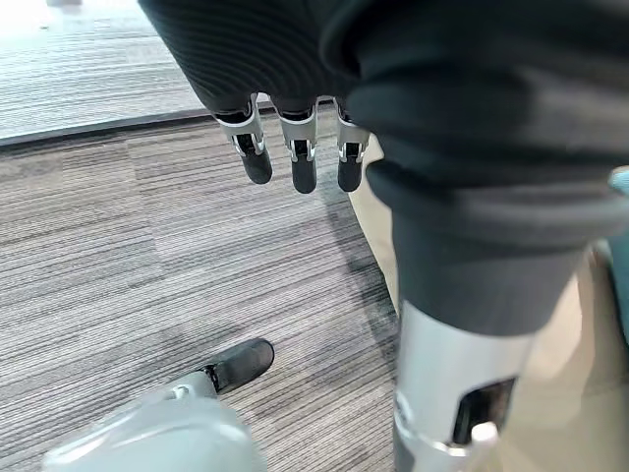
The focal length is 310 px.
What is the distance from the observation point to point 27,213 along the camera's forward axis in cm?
51.7

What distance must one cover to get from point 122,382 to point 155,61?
63.3 cm

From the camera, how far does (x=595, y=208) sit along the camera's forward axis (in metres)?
0.05

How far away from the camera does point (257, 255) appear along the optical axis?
0.60m

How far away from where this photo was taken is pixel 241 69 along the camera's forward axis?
0.08 m

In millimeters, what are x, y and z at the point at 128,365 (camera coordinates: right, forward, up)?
(-310, 496, -180)

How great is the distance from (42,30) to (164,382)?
2.345 feet

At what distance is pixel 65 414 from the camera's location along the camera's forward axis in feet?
1.50

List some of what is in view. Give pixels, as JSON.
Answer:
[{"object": "striped carpet", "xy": [147, 256]}]

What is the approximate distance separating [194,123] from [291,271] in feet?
1.23

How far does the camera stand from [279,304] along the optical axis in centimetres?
58.7

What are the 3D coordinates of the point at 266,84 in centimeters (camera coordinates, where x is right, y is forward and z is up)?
(-1.5, 8.3, 4.6)

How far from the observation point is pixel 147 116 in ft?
2.00

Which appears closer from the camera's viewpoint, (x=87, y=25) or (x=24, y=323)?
(x=24, y=323)

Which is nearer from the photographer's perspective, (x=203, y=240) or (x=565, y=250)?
(x=565, y=250)

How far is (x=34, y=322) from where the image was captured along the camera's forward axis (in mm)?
479

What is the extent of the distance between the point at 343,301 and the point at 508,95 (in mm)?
590
